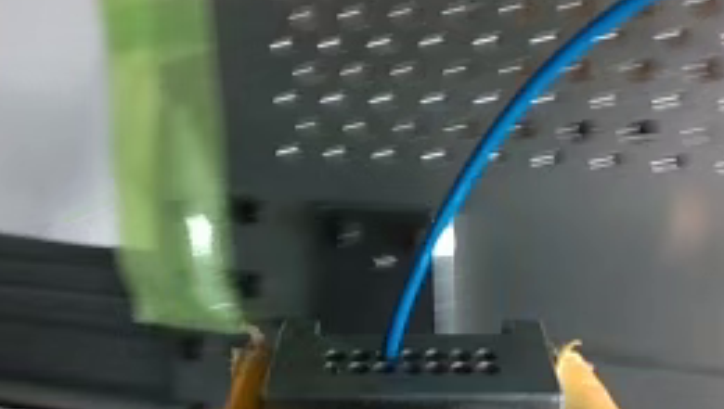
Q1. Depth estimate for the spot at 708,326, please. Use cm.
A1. 27 cm

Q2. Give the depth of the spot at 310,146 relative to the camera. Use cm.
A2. 32 cm

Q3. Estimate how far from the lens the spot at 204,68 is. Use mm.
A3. 337 mm

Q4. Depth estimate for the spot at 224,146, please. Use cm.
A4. 34 cm

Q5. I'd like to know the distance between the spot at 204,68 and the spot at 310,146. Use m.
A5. 0.05 m

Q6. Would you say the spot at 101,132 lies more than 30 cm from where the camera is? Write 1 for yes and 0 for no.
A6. 1

